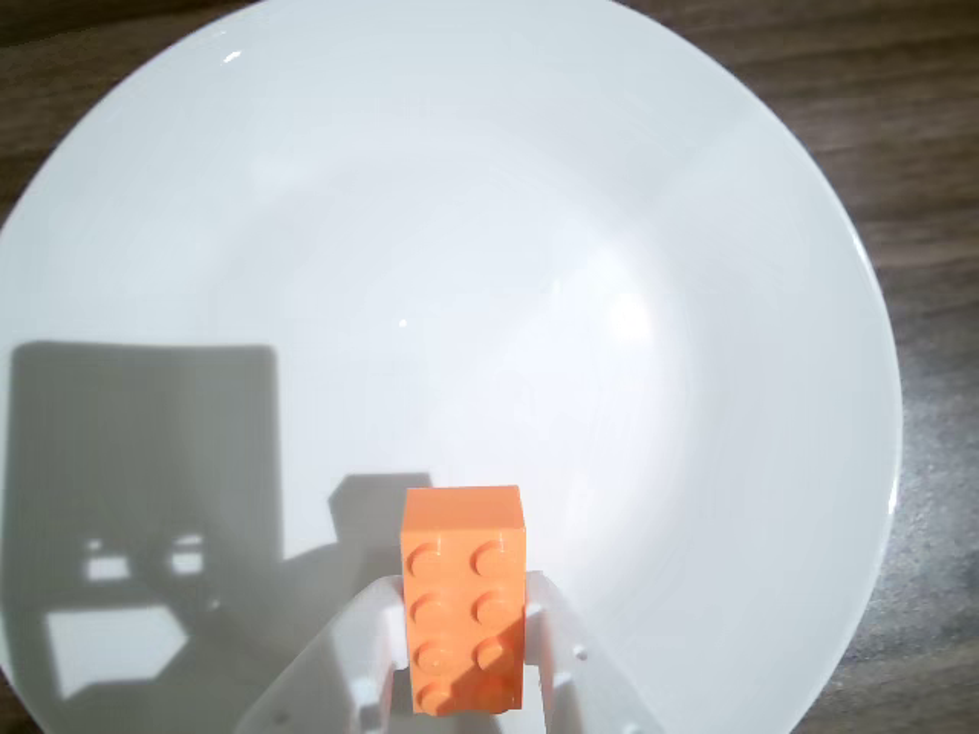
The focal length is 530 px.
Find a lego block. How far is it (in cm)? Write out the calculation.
Pixel: (450, 664)
Opposite edges: (405, 602), (523, 599)
Size in the image = sqrt((523 - 405)^2 + (602 - 599)^2) = 118 px
Real size: about 1.8 cm
Depth = focal length * real size / size in the image = 530 * 1.8 / 118 = 8.1 cm
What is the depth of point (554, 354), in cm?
12.6
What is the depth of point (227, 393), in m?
0.124
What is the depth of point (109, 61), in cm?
15.4
